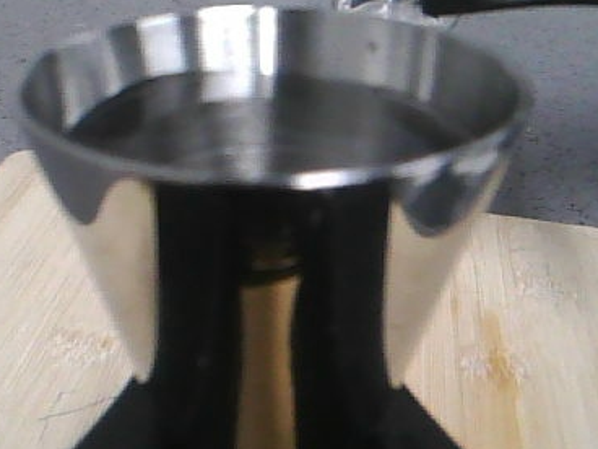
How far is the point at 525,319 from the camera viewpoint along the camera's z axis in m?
0.266

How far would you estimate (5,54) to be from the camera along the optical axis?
17.53 inches

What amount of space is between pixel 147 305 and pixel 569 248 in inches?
10.19

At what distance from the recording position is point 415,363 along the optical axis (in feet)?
0.800

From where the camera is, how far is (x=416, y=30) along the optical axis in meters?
0.094

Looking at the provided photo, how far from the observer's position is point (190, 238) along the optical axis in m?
0.060

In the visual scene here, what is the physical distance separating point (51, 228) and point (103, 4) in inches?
11.17

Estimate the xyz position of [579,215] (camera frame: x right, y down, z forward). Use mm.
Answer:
(121, -4, 353)

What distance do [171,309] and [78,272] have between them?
208 millimetres

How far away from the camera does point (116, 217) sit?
0.203ft

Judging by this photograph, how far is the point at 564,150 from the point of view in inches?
15.81

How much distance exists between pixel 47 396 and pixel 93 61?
0.505 ft

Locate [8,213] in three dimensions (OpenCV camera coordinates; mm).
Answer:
(-106, -4, 289)

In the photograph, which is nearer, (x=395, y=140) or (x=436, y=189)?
(x=436, y=189)

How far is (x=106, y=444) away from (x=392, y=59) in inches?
2.14

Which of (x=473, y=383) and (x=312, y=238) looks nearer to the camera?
(x=312, y=238)

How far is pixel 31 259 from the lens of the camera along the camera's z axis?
0.269 m

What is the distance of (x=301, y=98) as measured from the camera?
0.101 metres

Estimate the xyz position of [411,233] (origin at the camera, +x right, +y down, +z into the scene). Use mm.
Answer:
(9, 1, 64)

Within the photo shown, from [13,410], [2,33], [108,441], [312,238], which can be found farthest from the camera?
[2,33]

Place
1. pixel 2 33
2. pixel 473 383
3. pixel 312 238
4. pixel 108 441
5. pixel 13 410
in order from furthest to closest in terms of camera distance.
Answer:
pixel 2 33, pixel 473 383, pixel 13 410, pixel 108 441, pixel 312 238

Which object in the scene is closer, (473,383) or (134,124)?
(134,124)
